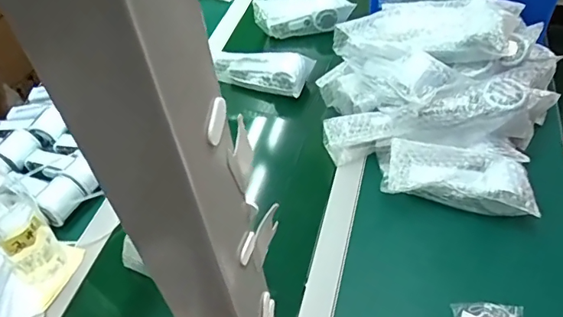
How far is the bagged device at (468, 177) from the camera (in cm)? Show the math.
Edges: (379, 166), (532, 190)
True span ≈ 22.1 cm
Span in the image = √((532 − 379)² + (190 − 166)²) = 155 px
Focal length ≈ 480 px
Distance from the camera = focal length × true span / span in the image = 480 × 22.1 / 155 = 68.4 cm
